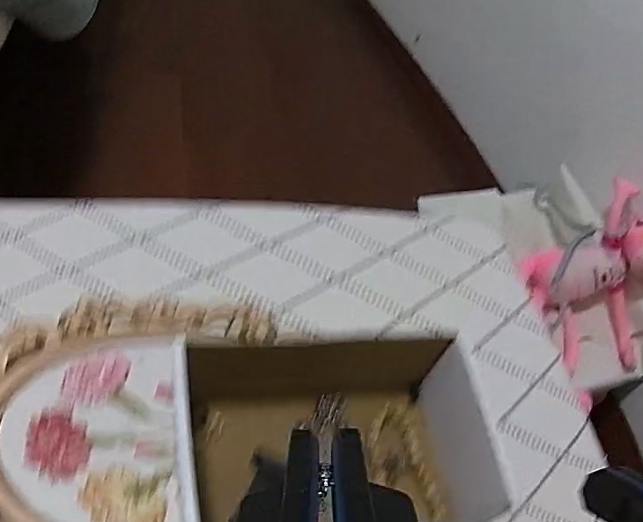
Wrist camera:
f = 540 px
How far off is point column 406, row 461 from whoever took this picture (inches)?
13.5

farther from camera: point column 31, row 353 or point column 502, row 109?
point column 502, row 109

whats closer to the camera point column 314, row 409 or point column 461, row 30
point column 314, row 409

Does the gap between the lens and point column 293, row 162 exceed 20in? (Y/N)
Y

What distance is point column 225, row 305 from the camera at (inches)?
15.5

